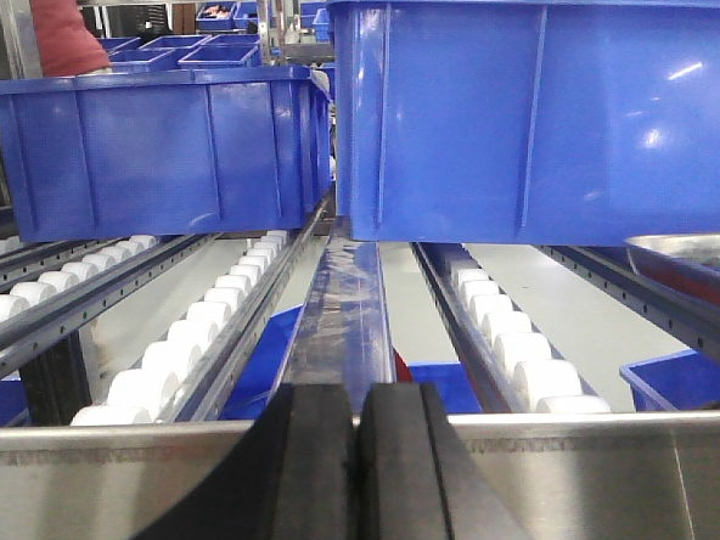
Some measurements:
Where along the depth axis is point column 311, row 422, counting from the camera?
The camera is 90mm from point column 311, row 422.

Range to point column 251, row 538?
Maybe 66mm.

Work out how far point column 685, row 236 is from the camera's viewpoint.
About 399mm from the camera.

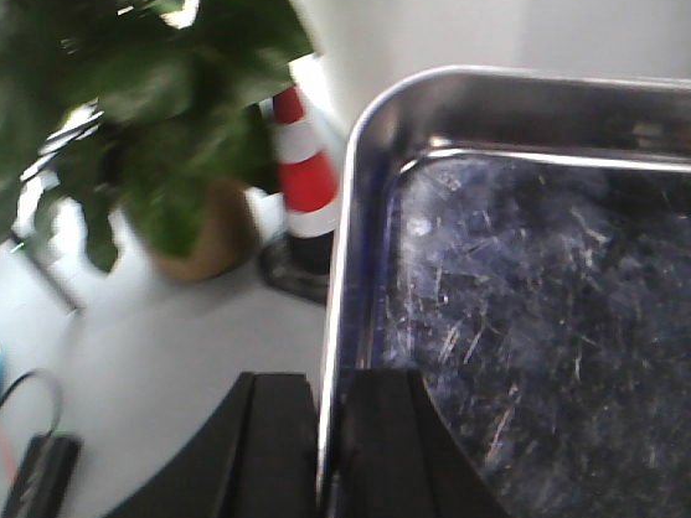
Where along the depth axis is the tray located at column 532, row 310, counting from the camera?
The camera is 158mm from the tray located at column 532, row 310.

Range to point column 508, row 177?
Maybe 186mm.

Work out how far point column 646, row 352 is from the camera's viewpoint.
About 163mm from the camera.

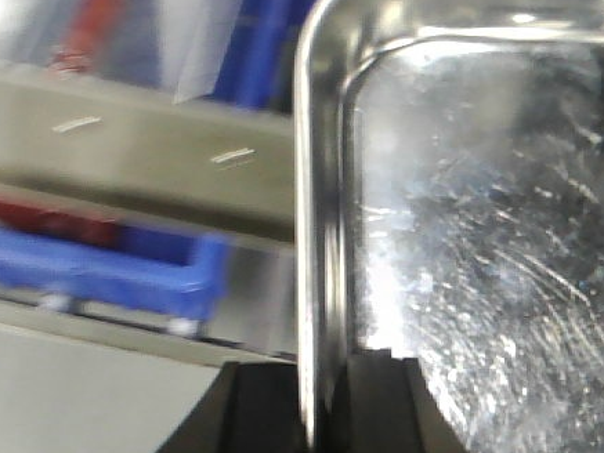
Where along the depth axis is the silver tray located at column 546, row 264, counting from the camera?
The camera is 141mm from the silver tray located at column 546, row 264.

Range to point column 466, row 120?
Maybe 145mm.

Work out how far point column 382, row 343 is from the camera's viewpoint.
About 136mm from the camera.

